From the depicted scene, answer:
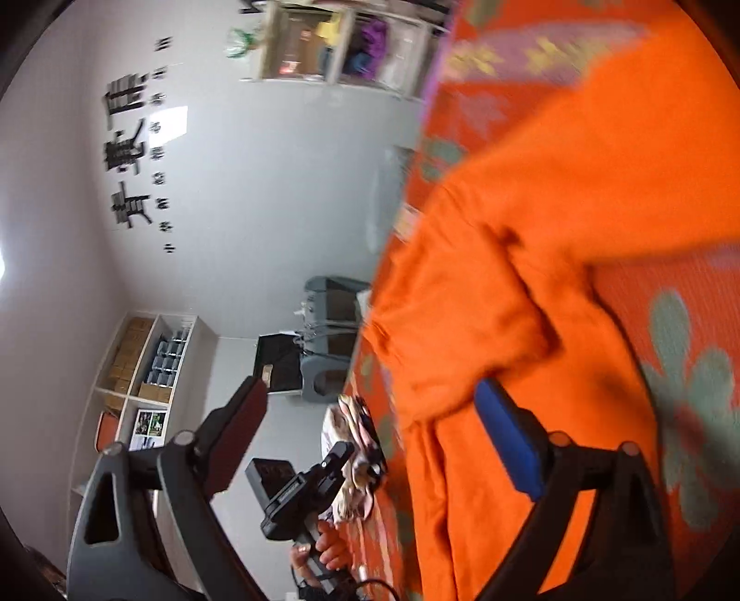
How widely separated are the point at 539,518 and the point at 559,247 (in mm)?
131

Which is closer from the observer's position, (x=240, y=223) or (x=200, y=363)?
(x=240, y=223)

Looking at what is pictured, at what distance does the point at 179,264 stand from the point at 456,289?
148.9cm

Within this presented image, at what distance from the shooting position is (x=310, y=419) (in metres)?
1.431

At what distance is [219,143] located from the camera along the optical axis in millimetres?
895

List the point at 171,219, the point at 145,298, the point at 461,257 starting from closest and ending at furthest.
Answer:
the point at 461,257
the point at 171,219
the point at 145,298

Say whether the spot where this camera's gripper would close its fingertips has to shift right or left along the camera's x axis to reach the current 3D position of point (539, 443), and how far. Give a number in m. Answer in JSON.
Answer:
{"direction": "right", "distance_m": 0.052}

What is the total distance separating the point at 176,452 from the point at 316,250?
51.16 inches

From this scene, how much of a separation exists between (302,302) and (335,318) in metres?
0.388

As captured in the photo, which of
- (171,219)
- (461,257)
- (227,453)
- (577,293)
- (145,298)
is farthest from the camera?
(145,298)

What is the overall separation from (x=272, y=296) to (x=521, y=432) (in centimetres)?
150.8

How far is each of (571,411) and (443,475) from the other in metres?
0.181

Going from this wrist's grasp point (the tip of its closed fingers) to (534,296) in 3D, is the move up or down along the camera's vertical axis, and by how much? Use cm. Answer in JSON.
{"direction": "up", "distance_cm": 4.1}

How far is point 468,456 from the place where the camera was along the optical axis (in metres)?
0.213

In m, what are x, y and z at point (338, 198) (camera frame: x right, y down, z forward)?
(-0.132, -0.449, 1.147)

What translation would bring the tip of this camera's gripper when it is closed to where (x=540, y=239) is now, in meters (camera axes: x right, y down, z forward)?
(0.099, -0.074, 0.013)

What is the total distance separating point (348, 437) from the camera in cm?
51.0

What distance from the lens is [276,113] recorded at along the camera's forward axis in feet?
2.827

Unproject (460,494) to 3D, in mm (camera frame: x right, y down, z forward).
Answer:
(82, 173, 204)

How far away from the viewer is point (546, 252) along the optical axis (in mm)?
136

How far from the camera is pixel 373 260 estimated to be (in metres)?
1.380

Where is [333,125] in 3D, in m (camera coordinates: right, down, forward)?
(-0.140, -0.682, 0.926)

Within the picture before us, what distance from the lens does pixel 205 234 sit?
1166 millimetres

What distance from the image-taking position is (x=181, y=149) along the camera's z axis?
0.868 metres

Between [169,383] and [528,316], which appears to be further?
[169,383]

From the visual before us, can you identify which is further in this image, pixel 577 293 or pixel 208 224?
pixel 208 224

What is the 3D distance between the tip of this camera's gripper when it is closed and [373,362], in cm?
41.3
